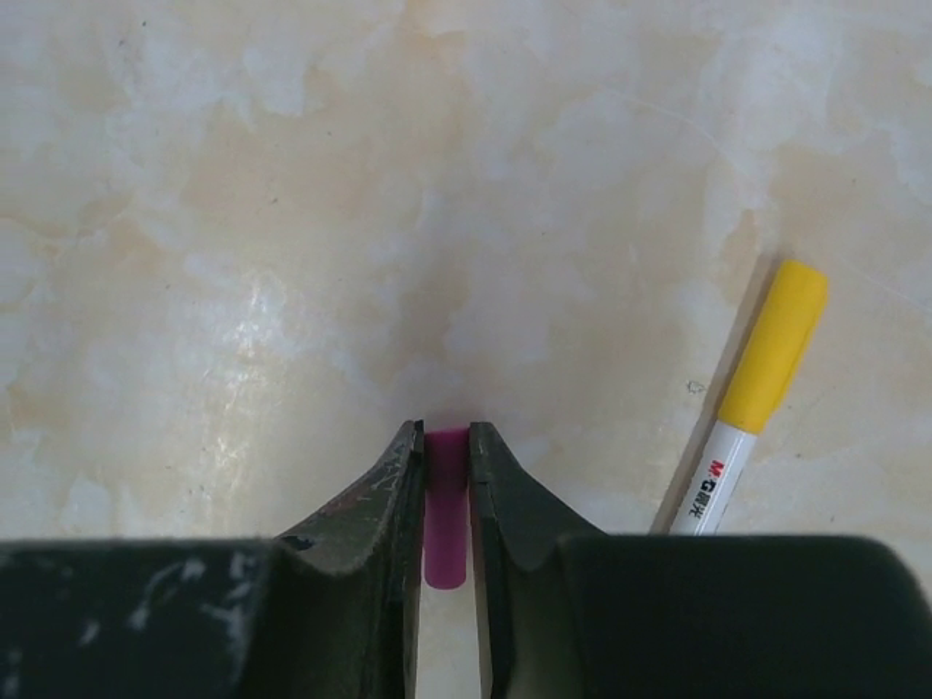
| the yellow cap at [750, 392] L-R distance from jaws (centimeters) | 7 right |
| viewer distance to the purple pen cap at [446, 510] (centimeters) | 14 |
| viewer distance to the yellow cap at [750, 392] (centimeters) | 14 |
